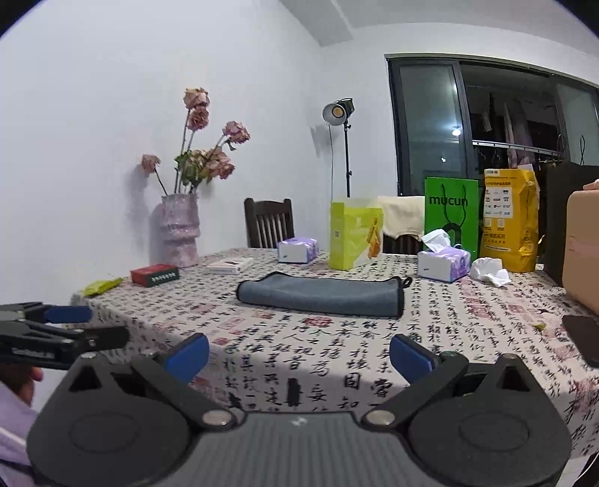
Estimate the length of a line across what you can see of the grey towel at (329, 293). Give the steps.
Physical size: about 28.8 cm
Endpoints: (236, 290), (403, 297)
Size in the image = sqrt((403 - 236)^2 + (297 - 290)^2) = 167 px
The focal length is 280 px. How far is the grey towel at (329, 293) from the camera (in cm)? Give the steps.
Depth = focal length * physical size / size in the image = 280 * 28.8 / 167 = 48.3 cm
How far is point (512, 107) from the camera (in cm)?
223.0
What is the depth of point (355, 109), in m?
2.08
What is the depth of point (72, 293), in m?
0.58
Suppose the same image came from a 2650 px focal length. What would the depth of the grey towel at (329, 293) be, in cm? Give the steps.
Depth = focal length * physical size / size in the image = 2650 * 28.8 / 167 = 457.0 cm
